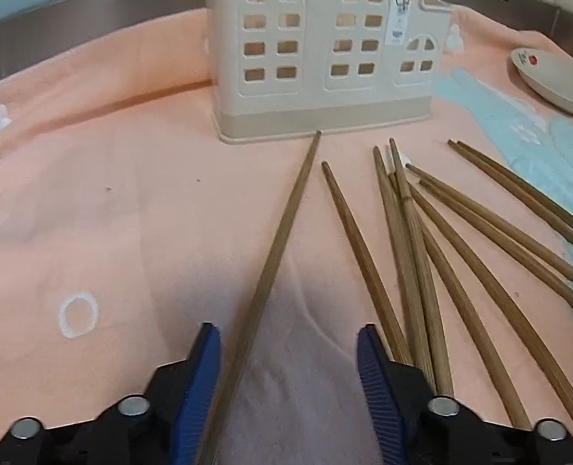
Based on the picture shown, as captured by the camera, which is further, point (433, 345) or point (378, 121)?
point (378, 121)

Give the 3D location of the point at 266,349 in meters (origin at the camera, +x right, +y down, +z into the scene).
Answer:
(-0.009, 0.053, 0.163)

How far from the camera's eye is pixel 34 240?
0.199 m

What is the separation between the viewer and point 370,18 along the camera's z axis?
22.6 centimetres

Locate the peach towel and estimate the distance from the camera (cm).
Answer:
(89,222), 21.2 cm

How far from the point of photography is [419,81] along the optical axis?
28.5 centimetres

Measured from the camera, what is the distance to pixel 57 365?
0.148 meters

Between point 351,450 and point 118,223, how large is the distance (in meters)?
0.177

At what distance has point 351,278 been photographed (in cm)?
19.3

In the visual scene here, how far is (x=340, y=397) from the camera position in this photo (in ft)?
0.486

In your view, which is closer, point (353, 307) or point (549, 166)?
point (353, 307)

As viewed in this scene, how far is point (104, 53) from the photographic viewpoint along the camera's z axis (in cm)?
28.6

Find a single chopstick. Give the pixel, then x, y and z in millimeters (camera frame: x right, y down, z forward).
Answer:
(267, 284), at (-9, 26, 188)

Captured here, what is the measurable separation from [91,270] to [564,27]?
0.777 m

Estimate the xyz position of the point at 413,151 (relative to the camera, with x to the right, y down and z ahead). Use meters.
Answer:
(0.098, -0.064, 0.279)

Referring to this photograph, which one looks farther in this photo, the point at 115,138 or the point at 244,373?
the point at 115,138

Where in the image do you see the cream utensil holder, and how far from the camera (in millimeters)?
(322, 51), 237 millimeters

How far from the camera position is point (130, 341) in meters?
0.162

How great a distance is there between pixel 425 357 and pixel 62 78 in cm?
35.9

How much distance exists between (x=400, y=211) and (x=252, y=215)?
91 mm
